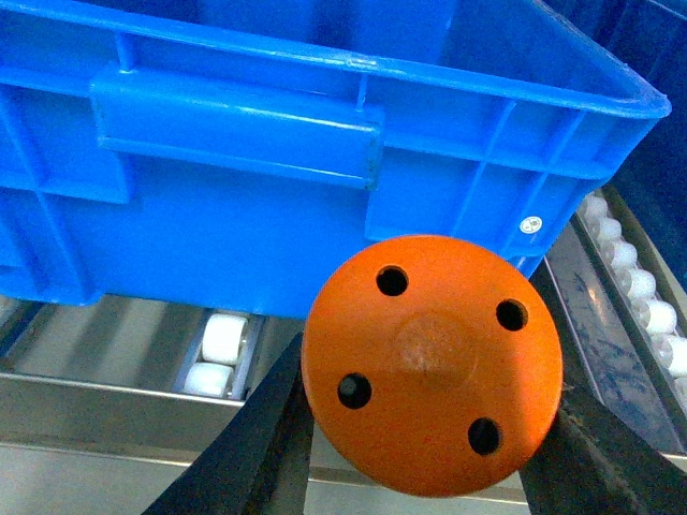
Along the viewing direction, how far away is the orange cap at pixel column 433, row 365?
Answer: That's 7.0 centimetres.
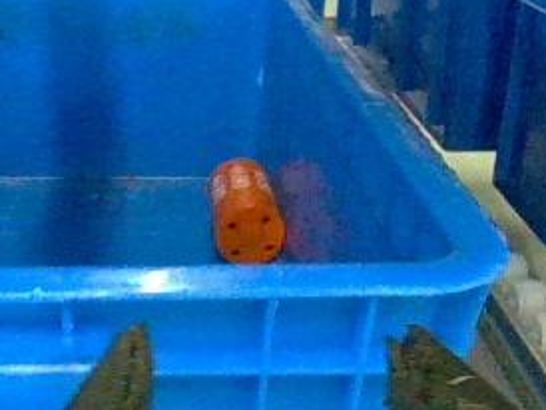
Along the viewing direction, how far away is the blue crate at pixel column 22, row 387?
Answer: That's 19.0 centimetres.
